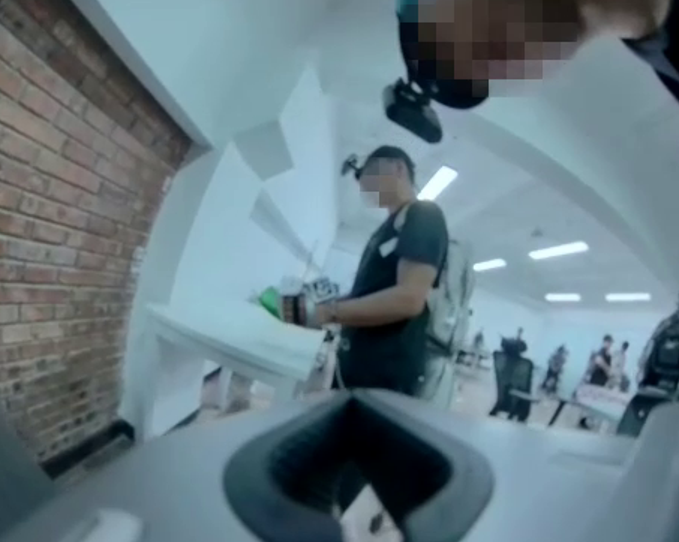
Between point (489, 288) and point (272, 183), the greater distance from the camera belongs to point (489, 288).
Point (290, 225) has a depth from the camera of 2.06 m.
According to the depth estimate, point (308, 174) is 2.12 m from the camera.
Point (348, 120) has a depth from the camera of 2.51 m.
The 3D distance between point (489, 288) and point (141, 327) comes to 5.56 m.
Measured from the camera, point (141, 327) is 0.73 m away.
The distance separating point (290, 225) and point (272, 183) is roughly 0.67 m.
